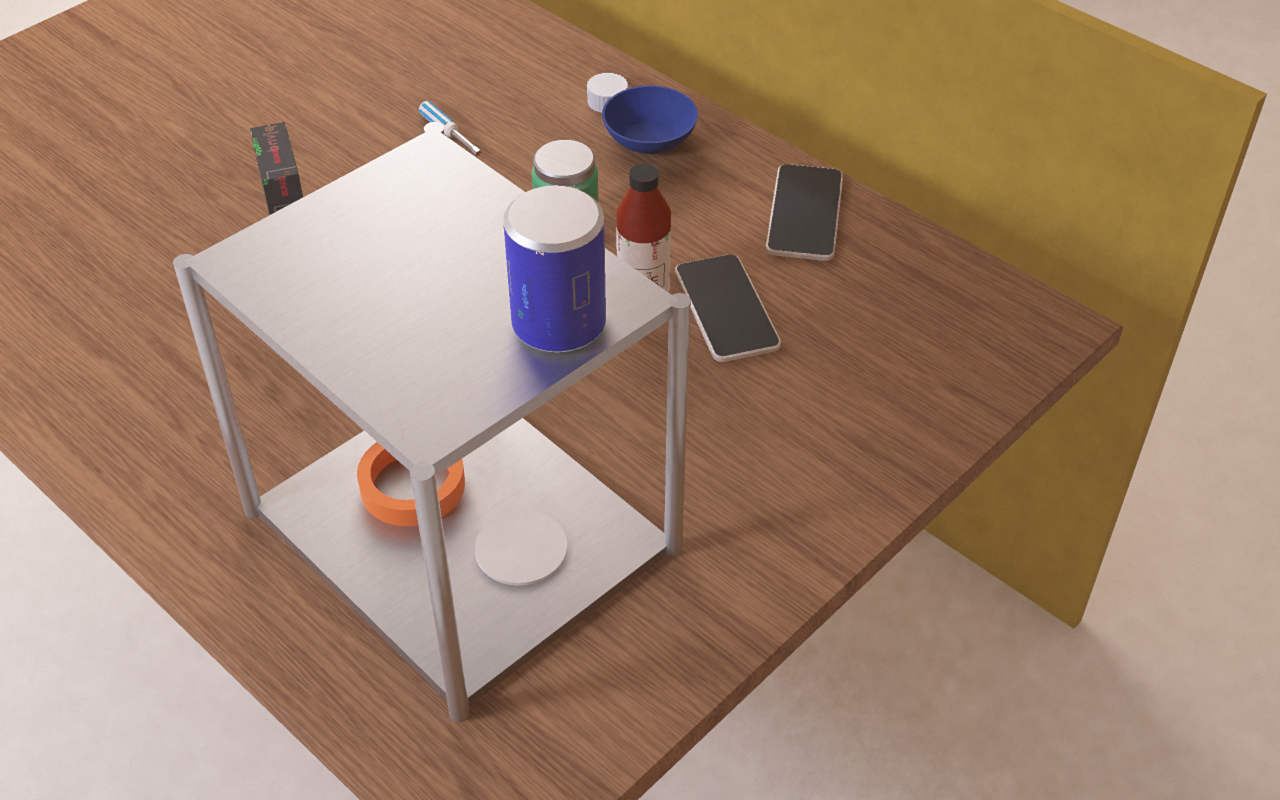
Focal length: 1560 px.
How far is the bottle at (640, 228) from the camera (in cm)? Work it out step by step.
Real size ≈ 5.6 cm
Edge pixels: (616, 228), (670, 228)
Apparent size = 670 - 616 = 54 px
Distance = focal length * real size / apparent size = 1560 * 5.6 / 54 = 161.8 cm
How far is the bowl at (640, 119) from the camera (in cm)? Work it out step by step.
Real size ≈ 11.3 cm
Edge pixels: (603, 119), (696, 119)
Apparent size = 696 - 603 = 93 px
Distance = focal length * real size / apparent size = 1560 * 11.3 / 93 = 189.5 cm
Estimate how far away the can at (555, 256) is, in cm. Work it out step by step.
Real size ≈ 12.5 cm
Edge pixels: (552, 186), (559, 351)
Apparent size = sqrt((559 - 552)^2 + (351 - 186)^2) = 165 px
Distance = focal length * real size / apparent size = 1560 * 12.5 / 165 = 118.2 cm
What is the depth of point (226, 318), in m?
1.690
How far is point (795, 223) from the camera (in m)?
1.788
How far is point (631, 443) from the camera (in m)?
1.566
